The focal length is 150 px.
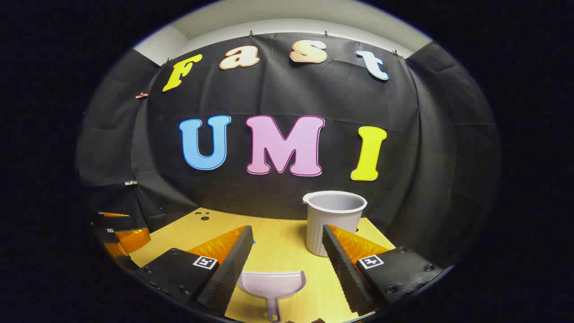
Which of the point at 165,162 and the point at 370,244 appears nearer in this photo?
the point at 370,244

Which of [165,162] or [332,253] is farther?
[165,162]

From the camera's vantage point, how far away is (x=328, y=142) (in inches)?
25.51

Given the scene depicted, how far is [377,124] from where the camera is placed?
24.19 inches

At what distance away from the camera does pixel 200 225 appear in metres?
0.576

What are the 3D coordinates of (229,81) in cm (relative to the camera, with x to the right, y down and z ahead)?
(-32.0, -52.2, 61.6)

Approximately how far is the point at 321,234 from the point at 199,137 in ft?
2.487

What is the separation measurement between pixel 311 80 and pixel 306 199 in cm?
64.3

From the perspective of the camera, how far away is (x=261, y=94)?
2.058 feet

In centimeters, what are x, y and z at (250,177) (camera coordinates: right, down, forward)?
(-18.7, 7.0, 69.7)

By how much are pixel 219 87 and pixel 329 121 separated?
2.071 ft

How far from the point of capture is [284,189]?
2.298ft

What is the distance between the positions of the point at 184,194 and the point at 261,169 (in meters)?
0.561

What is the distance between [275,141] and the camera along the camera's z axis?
0.658 meters

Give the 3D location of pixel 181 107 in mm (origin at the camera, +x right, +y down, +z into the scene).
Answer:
(-634, -388, 616)

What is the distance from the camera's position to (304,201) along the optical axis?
1.546 ft

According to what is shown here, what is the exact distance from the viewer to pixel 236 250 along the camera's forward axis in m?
0.090

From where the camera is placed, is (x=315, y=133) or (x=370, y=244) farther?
(x=315, y=133)

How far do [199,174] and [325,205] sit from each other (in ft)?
2.259

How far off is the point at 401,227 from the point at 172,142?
1.509m

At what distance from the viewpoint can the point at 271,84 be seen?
0.617 meters
